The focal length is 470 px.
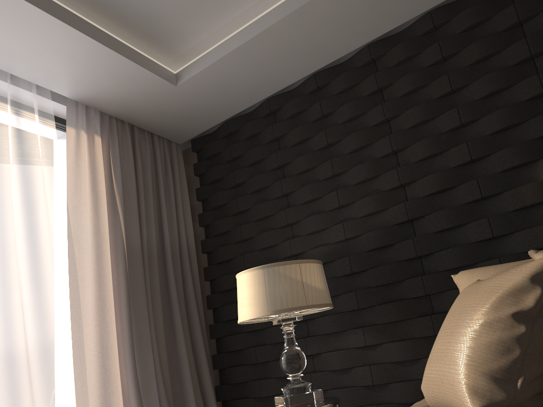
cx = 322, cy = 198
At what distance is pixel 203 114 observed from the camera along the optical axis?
3271 mm

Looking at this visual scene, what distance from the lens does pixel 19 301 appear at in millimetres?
2235

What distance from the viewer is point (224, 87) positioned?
2.98 meters

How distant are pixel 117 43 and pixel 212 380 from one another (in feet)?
7.08

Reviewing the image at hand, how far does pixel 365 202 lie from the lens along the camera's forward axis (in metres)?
2.64

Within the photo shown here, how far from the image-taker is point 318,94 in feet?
9.83

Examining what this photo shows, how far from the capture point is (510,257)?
85.2 inches

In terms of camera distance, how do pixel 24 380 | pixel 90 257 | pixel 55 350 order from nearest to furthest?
pixel 24 380 → pixel 55 350 → pixel 90 257

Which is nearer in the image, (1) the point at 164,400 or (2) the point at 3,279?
(2) the point at 3,279

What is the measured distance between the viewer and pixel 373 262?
8.49 feet

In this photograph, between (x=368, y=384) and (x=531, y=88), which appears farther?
(x=368, y=384)

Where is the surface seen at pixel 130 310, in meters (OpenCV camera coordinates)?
(-1.10, 0.64, 2.67)

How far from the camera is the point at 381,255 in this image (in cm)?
258

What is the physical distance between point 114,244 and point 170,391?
94cm

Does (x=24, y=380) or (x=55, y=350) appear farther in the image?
(x=55, y=350)

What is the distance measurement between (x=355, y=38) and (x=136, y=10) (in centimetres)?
121

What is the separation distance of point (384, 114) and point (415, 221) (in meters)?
0.64

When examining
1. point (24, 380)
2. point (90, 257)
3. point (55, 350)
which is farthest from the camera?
point (90, 257)

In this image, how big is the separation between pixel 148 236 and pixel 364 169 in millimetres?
1518

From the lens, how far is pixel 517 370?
42.2 inches

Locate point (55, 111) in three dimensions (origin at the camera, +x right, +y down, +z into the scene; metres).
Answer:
(-1.67, -0.55, 2.92)

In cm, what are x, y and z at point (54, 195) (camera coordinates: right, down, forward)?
(-150, -2, 260)

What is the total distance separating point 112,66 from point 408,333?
2.16m
